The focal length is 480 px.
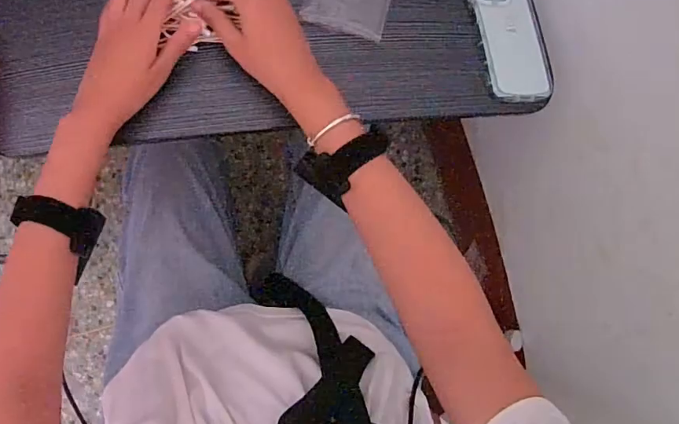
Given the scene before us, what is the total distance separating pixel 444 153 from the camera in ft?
2.979

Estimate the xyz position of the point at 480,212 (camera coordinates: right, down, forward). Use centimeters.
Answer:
(26.4, 0.3, 87.5)

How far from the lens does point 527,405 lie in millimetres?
273

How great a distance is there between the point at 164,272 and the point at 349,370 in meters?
0.231

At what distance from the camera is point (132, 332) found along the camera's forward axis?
1.537 ft

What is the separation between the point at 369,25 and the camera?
426 mm

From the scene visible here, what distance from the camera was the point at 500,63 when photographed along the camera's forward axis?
0.450 m

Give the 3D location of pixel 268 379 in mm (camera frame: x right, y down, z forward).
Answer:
(-58, 146, 397)

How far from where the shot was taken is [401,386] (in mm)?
446

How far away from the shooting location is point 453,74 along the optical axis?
0.438 m

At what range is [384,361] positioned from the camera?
1.459ft

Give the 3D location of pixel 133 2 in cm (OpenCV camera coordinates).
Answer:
(-16.6, -17.4, 34.5)

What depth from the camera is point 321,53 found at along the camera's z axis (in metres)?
0.415
